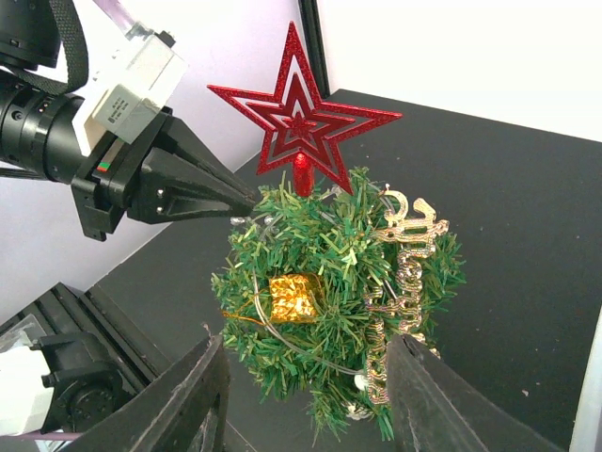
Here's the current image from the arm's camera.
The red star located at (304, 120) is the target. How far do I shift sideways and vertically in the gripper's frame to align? The alignment correction needed for the red star located at (304, 120) in the gripper frame is 0.1 in left and 1.6 in up.
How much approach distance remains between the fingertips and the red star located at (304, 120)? The red star located at (304, 120) is 4.2 in ahead.
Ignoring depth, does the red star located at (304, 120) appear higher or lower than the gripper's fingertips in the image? In the image, the red star located at (304, 120) appears higher than the gripper's fingertips.
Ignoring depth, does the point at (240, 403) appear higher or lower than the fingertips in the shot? In the shot, the point at (240, 403) appears lower than the fingertips.
